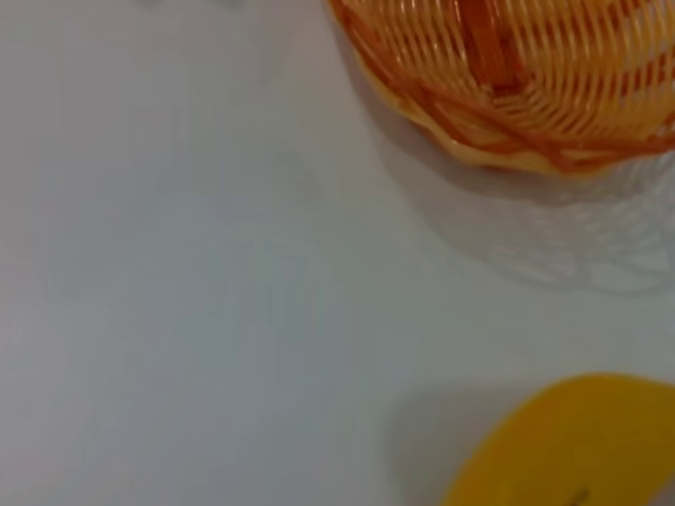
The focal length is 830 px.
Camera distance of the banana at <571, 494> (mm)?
Approx. 182 mm
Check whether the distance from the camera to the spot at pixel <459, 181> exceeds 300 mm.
No
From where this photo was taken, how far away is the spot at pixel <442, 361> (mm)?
Approx. 226 mm
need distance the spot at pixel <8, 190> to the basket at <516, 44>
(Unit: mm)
Approx. 166 mm
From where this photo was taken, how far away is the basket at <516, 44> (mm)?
Approx. 275 mm
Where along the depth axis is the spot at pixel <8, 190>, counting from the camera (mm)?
Approx. 242 mm
